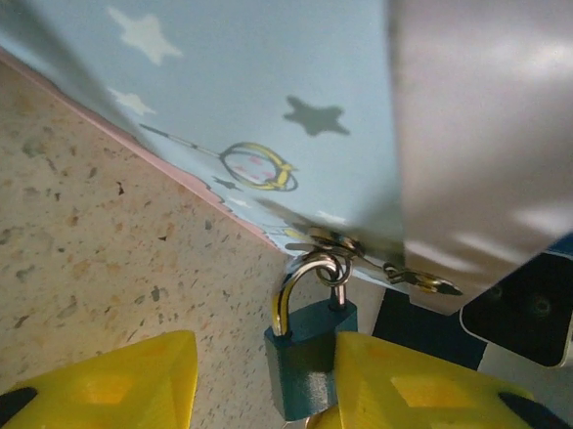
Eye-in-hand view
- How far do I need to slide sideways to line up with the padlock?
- 0.8 cm to the right to line up with the padlock.
